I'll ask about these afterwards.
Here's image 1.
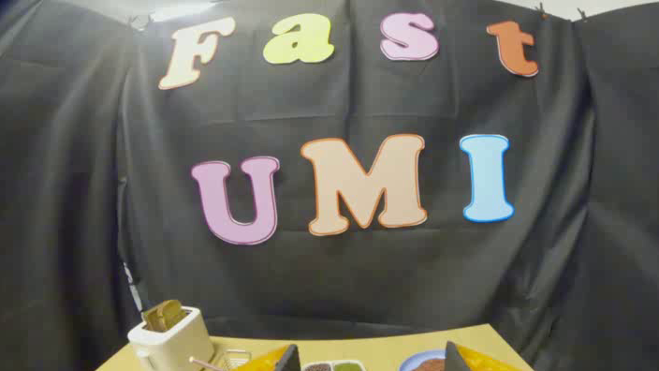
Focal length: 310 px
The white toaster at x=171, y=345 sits 0.519 m from the camera.
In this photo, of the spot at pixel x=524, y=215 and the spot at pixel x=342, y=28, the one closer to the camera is the spot at pixel x=524, y=215.
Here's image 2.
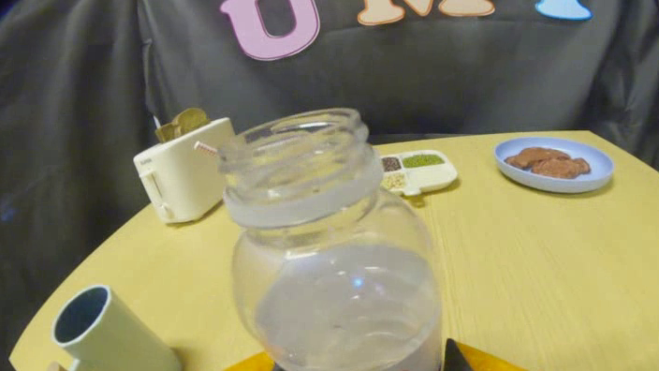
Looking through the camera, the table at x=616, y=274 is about 0.166 m away.
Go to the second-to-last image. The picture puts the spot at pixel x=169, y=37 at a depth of 1.001 m.
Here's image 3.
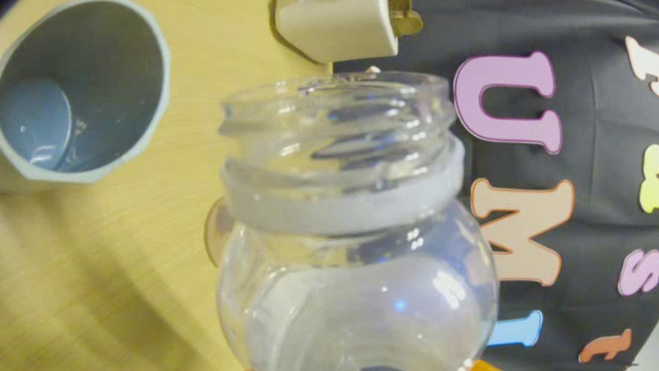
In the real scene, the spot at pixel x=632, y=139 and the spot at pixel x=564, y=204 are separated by 0.366 m, point to point.
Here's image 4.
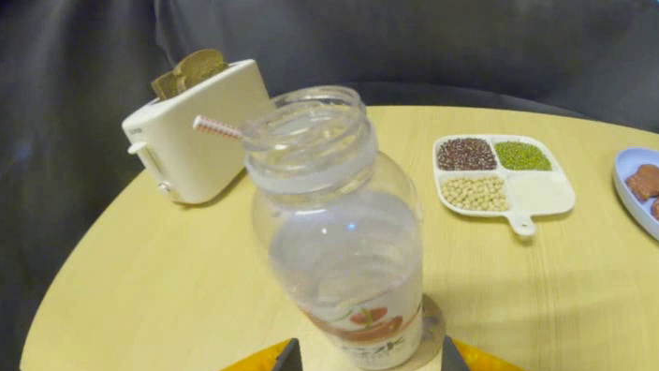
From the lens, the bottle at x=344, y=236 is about 0.090 m away.
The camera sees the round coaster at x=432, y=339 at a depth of 0.182 m.
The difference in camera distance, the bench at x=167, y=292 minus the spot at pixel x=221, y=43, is -0.440 m.
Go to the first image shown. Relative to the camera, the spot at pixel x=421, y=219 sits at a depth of 0.850 m.
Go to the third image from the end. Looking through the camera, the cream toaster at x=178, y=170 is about 0.488 m away.
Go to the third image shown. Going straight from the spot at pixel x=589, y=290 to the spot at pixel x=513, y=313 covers 0.286 m.
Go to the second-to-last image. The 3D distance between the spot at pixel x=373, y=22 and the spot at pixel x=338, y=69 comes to 0.480 m.
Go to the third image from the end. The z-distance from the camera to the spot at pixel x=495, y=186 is 0.367 m.
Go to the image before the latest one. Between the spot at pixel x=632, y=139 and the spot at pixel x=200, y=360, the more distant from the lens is the spot at pixel x=632, y=139.
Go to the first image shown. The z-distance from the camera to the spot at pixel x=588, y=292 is 0.658 m.
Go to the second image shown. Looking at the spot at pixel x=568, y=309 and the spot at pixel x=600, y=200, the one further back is the spot at pixel x=600, y=200.
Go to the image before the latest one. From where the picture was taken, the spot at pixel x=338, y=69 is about 0.820 m away.
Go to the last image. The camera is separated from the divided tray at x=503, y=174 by 0.296 m.
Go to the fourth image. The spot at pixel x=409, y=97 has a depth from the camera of 0.647 m.
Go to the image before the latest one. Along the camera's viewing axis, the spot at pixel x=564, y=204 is 0.672 m out.
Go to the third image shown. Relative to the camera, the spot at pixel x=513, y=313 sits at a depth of 0.732 m.
